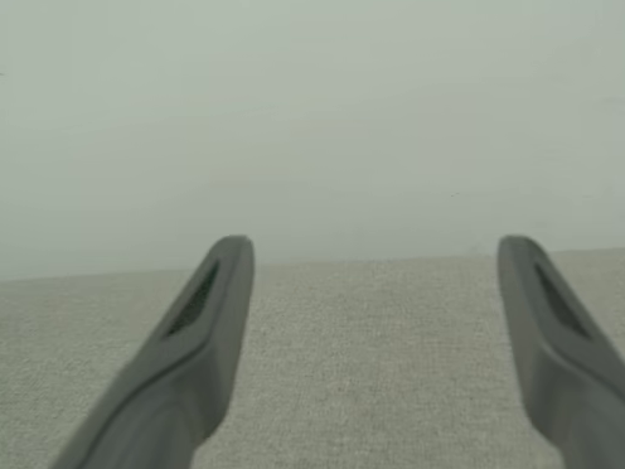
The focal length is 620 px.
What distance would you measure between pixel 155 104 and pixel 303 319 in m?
0.370

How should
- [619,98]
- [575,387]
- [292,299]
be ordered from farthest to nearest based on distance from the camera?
[619,98]
[292,299]
[575,387]

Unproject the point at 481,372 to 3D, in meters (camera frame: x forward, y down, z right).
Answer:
(0.330, 0.075, 0.092)

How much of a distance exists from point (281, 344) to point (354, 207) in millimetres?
318

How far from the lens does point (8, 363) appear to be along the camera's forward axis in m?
0.418

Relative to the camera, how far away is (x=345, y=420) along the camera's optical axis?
31.3cm

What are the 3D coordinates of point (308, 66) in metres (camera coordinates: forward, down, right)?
(0.628, -0.172, -0.004)

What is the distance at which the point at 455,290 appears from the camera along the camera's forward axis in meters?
0.422

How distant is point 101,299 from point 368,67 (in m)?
0.333

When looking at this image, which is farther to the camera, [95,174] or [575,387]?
[95,174]

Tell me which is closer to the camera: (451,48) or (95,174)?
(451,48)

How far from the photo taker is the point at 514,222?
25.30 inches

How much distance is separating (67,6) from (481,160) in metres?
0.460

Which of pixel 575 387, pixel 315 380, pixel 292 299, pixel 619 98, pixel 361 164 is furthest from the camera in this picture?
pixel 361 164

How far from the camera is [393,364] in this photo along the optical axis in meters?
0.348

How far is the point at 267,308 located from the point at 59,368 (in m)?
0.136

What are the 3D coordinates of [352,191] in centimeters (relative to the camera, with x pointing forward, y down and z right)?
(67.4, -4.9, 4.4)

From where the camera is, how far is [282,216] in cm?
70.3

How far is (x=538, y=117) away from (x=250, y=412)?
16.99 inches

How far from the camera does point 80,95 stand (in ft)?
2.274

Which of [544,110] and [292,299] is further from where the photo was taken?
[544,110]

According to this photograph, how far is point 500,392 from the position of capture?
1.025 ft

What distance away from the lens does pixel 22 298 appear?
0.525m
